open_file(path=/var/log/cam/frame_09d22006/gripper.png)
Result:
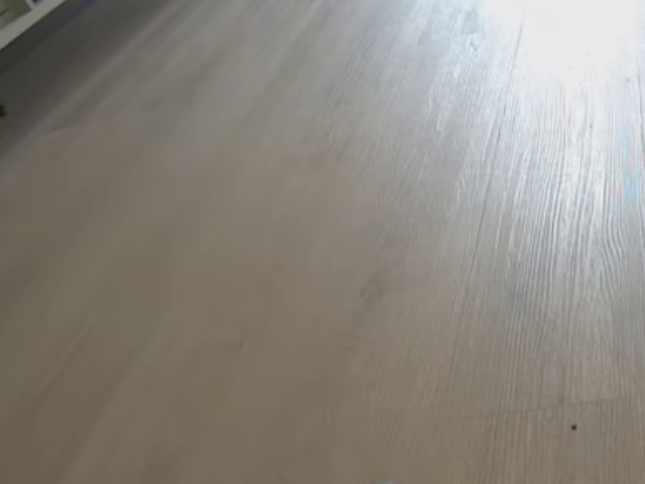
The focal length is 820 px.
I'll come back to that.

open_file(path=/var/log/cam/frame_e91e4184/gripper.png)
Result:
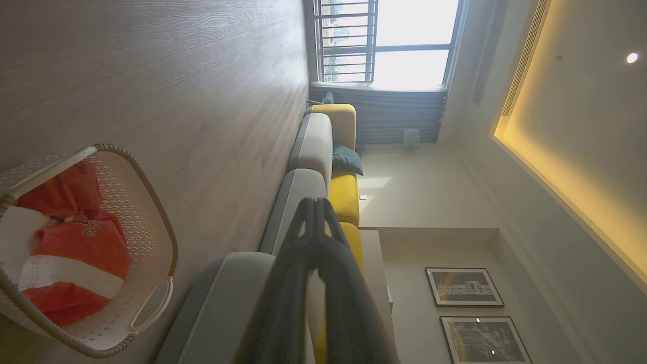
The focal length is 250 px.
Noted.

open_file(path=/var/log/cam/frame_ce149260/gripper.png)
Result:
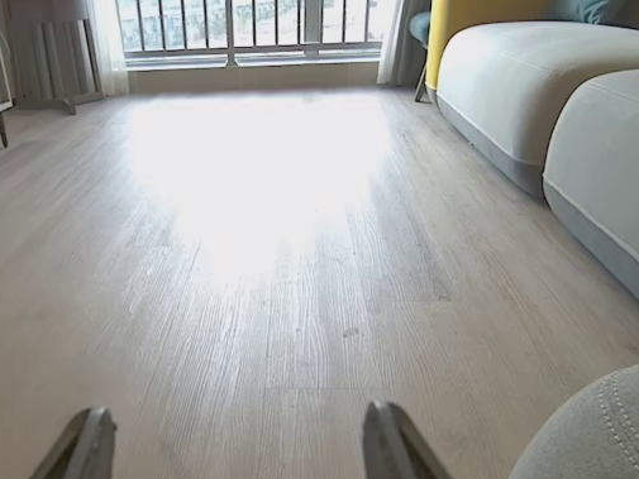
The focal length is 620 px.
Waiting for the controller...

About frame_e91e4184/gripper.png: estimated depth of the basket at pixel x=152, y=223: 48.3 centimeters.
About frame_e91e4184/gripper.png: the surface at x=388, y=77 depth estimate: 389.5 centimeters.
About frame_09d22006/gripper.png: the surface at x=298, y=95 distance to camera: 145.0 centimeters.
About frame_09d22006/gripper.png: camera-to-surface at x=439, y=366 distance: 73.6 centimeters.
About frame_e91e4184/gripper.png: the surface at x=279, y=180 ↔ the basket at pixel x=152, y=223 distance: 141.1 centimeters.
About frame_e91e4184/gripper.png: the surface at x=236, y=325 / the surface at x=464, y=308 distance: 250.4 centimeters.
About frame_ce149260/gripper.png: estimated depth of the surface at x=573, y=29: 202.7 centimeters.
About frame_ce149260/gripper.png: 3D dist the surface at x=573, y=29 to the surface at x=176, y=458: 178.0 centimeters.
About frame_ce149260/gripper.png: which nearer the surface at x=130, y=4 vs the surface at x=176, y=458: The surface at x=176, y=458.
